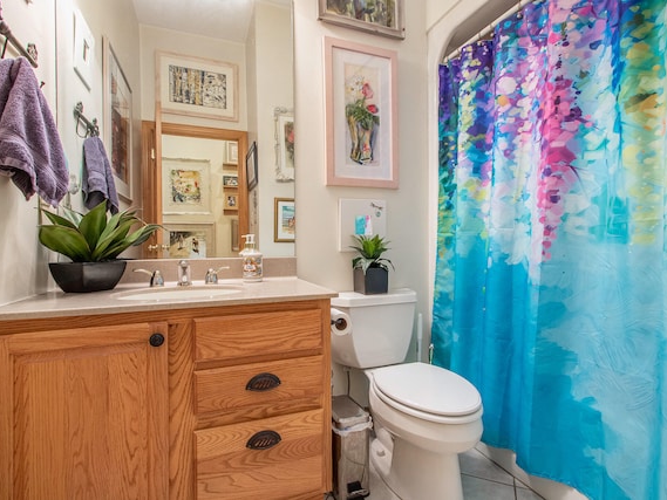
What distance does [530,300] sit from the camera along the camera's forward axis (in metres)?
1.22

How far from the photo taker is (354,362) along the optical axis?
1.51 m

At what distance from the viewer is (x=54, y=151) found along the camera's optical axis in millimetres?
1016

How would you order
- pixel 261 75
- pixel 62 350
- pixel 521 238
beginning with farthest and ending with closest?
pixel 261 75
pixel 521 238
pixel 62 350

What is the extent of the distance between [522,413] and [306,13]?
1969 millimetres

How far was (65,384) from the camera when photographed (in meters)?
0.88

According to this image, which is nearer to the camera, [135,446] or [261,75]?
[135,446]

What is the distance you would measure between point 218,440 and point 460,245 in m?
1.22

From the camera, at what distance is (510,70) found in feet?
4.42

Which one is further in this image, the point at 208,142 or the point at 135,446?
the point at 208,142

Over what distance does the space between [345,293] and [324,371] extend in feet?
1.80

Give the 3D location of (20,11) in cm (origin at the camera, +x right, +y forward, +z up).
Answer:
(-91, 102, 69)

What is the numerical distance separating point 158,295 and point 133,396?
38cm

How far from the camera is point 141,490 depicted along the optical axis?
95 centimetres

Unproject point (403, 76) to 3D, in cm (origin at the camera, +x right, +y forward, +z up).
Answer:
(38, 181, 93)

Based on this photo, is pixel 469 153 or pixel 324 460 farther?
pixel 469 153

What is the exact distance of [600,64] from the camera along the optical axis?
1.05 metres

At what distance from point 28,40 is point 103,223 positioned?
573mm

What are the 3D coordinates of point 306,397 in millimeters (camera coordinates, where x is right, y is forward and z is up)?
(-86, 1102, -478)

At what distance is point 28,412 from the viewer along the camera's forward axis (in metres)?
0.85

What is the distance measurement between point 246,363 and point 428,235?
122 centimetres

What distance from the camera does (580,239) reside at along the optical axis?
110 centimetres

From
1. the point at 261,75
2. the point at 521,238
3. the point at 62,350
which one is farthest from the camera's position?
the point at 261,75
